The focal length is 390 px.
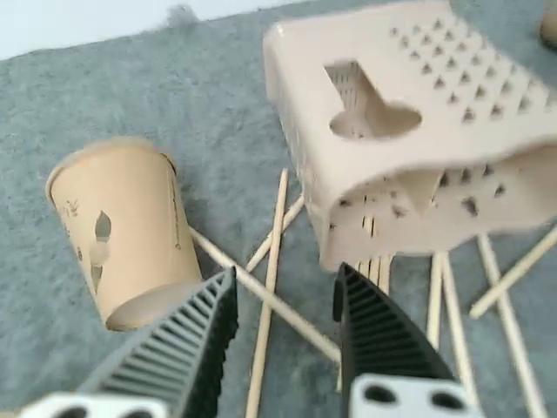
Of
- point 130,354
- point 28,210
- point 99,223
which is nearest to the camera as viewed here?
point 130,354

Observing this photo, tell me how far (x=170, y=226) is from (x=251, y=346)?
73 mm

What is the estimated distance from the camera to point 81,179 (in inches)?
7.79

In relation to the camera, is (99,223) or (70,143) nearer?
(99,223)

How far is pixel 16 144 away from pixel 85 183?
135 mm

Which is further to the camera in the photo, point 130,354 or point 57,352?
point 57,352

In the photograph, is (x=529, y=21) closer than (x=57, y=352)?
No

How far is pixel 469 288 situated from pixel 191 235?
0.154 m

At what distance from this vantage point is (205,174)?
0.879 feet

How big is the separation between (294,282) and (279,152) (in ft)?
0.328

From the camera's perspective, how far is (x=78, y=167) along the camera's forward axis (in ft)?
0.659

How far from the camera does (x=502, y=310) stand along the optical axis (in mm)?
213

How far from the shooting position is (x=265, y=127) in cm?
28.7

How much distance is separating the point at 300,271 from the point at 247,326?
4.1 centimetres

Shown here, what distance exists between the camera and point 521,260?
0.227 m

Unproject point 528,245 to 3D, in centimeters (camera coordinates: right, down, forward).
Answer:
(15.1, 2.3, 23.1)

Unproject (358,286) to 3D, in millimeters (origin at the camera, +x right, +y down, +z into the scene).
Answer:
(26, 23, 115)

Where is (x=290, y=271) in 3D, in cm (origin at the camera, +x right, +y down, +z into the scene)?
(1.1, 3.6, 21.7)

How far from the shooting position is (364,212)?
22.9 cm

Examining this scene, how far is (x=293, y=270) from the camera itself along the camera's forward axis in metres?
0.217

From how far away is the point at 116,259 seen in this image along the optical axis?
0.181 meters

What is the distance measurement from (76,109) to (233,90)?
0.395 feet

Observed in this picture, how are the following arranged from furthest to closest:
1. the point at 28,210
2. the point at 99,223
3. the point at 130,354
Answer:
the point at 28,210 > the point at 99,223 > the point at 130,354
